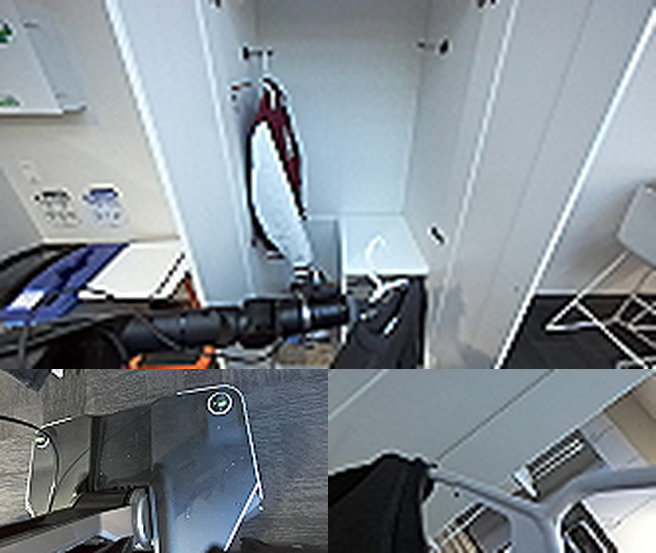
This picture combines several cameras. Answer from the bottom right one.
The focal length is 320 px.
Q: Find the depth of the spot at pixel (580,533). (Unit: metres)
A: 3.698m.
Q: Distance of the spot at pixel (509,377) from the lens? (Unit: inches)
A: 20.8in.
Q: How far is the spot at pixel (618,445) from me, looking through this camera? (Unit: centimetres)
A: 369.7cm.
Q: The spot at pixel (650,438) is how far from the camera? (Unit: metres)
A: 3.676m.
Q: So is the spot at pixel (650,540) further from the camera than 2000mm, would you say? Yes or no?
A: Yes.
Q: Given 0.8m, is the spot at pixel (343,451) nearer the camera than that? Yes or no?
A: Yes.
